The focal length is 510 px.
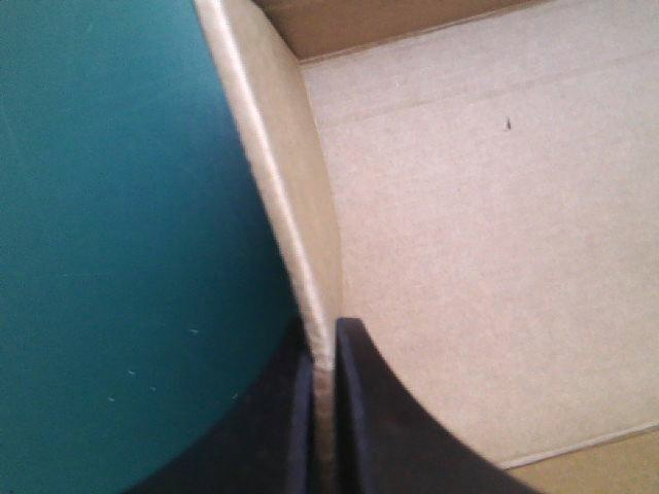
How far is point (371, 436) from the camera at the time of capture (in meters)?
0.07

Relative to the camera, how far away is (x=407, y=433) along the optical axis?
0.07m

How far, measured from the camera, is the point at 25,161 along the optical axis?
0.623ft

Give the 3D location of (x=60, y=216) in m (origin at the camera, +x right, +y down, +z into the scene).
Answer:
(-0.099, -0.002, 0.193)

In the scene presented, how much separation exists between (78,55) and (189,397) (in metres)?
0.14

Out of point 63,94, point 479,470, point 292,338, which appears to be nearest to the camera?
point 479,470

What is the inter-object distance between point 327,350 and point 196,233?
0.11 metres

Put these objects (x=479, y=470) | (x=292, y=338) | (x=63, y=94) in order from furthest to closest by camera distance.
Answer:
(x=63, y=94) > (x=292, y=338) > (x=479, y=470)

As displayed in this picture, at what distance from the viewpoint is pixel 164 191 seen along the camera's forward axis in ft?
0.63

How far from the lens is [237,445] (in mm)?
69

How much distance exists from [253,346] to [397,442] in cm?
13.7

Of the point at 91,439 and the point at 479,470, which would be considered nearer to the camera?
the point at 479,470

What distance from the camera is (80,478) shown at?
0.20 m

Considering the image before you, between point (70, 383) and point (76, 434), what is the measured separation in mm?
21

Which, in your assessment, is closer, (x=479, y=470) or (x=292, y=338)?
(x=479, y=470)

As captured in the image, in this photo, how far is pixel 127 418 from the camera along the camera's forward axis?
0.665ft

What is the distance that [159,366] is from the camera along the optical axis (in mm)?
200

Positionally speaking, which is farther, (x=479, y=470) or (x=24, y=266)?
(x=24, y=266)

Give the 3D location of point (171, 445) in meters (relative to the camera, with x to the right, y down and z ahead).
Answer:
(-0.061, 0.089, 0.204)

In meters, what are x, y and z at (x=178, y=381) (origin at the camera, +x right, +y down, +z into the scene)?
(-0.058, 0.063, 0.201)

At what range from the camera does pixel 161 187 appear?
19.2cm

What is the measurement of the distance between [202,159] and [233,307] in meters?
0.06

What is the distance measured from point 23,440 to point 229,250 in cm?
11.2
